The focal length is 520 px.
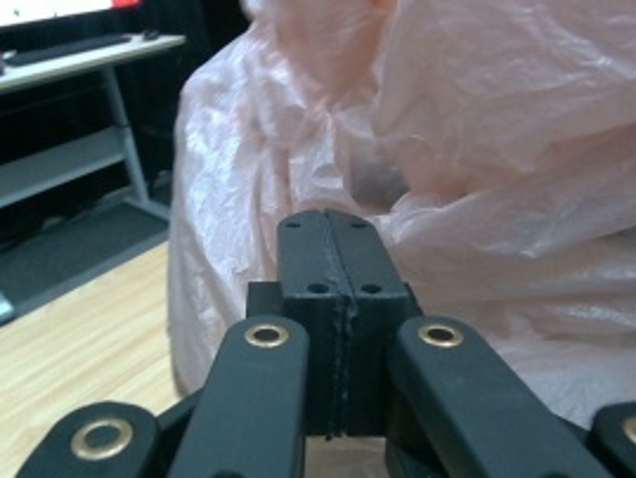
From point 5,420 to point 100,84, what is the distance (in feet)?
6.16

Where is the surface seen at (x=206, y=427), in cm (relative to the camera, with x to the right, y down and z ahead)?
(-1.3, 2.1, 5.7)

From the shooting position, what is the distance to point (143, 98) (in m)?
2.05

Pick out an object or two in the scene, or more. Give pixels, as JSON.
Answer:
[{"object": "pink bag", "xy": [549, 143]}]

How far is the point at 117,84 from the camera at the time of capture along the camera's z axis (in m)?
2.00

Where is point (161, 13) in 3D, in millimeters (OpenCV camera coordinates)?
(-617, -889, 1990)

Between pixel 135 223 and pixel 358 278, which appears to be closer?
pixel 358 278

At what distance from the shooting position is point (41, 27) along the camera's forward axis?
1780mm

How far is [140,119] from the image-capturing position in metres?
2.09

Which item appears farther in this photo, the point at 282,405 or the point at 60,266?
the point at 60,266

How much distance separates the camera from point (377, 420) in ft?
0.29

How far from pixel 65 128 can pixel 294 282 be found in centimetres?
217.8

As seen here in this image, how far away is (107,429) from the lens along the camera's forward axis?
0.190 feet

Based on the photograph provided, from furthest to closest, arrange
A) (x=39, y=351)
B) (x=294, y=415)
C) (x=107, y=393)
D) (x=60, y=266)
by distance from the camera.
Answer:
1. (x=60, y=266)
2. (x=39, y=351)
3. (x=107, y=393)
4. (x=294, y=415)

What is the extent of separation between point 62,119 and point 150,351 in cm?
179.0

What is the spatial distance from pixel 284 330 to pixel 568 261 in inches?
3.55

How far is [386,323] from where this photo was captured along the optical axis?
8.6 centimetres

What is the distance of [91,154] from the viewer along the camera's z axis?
2033mm
